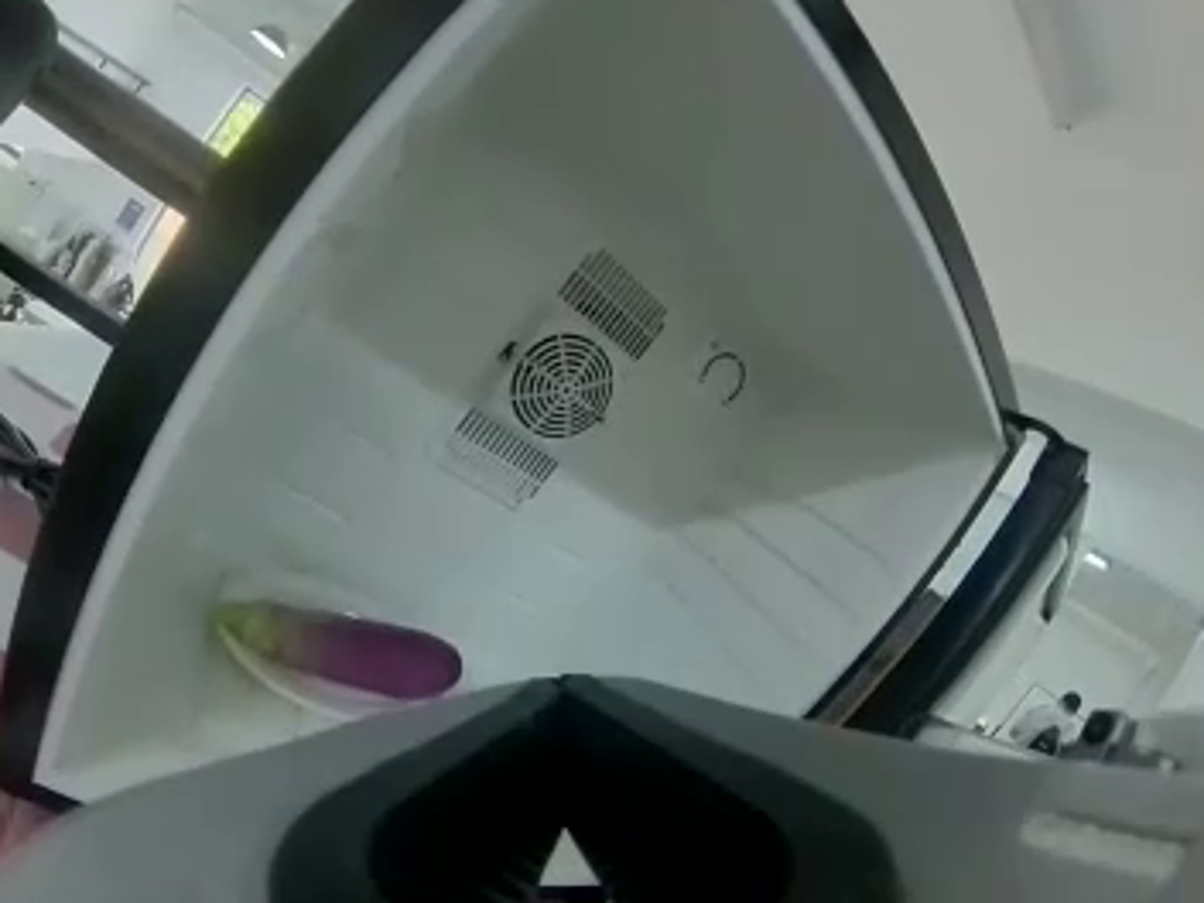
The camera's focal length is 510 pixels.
distance from camera to the fan grille seen at (559, 391), in centimetres? Tell me briefly.
Answer: Approximately 40.6 cm.
The fan grille seen at (559, 391) — how wide is it in reality, in centimetres? Tell me briefly.
Answer: My estimate is 8.8 cm.
